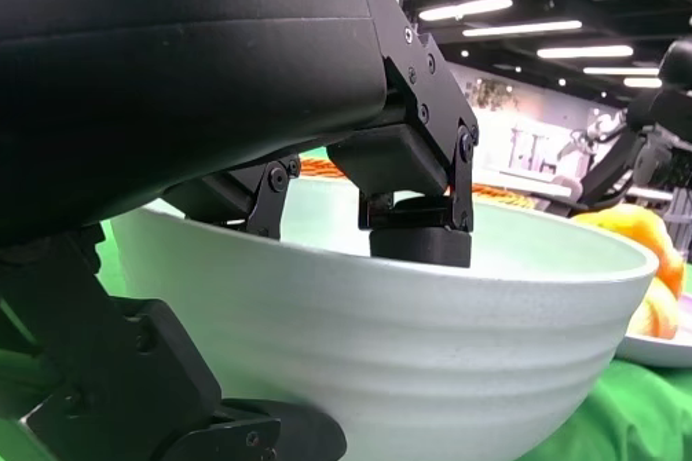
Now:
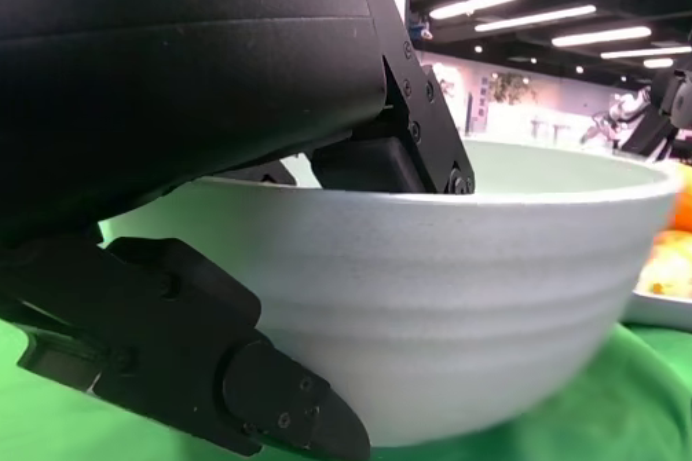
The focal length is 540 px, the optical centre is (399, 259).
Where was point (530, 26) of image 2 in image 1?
[517, 36]
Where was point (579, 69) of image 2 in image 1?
[562, 81]
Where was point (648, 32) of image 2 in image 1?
[630, 51]
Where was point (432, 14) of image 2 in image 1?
[422, 15]
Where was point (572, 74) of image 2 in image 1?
[555, 86]
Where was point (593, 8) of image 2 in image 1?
[579, 24]
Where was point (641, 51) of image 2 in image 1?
[622, 70]
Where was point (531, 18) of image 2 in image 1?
[519, 28]
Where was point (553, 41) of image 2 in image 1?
[538, 53]
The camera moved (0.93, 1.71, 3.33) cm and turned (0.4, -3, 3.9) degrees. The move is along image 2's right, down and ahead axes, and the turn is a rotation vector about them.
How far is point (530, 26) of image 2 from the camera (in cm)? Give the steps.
Same point in image 1: (517, 36)
Lens distortion: small
Corrected for the turn = (517, 36) rotated by (-0.4, 3, -3.9) degrees = (531, 29)
Shift in y = 29 - 26 = 3 px, too small to triangulate
Estimated depth ≈ 614.0 cm
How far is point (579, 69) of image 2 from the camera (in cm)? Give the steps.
Same point in image 1: (562, 81)
Lens distortion: small
Corrected for the turn = (562, 81) rotated by (-0.4, 3, -3.9) degrees = (580, 70)
Shift in x = 580 - 579 = 1 px, too small to triangulate
Estimated depth ≈ 617.6 cm
